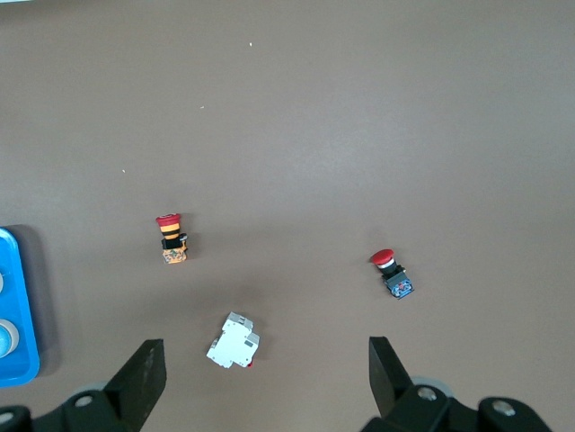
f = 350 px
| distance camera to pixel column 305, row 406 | 61 cm. |
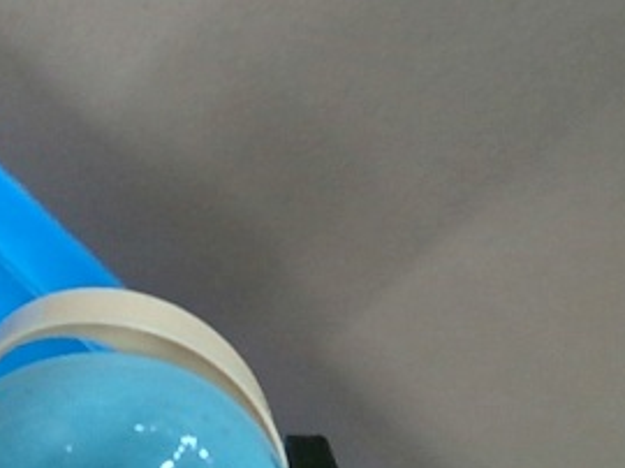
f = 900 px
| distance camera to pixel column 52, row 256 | 20 cm. |
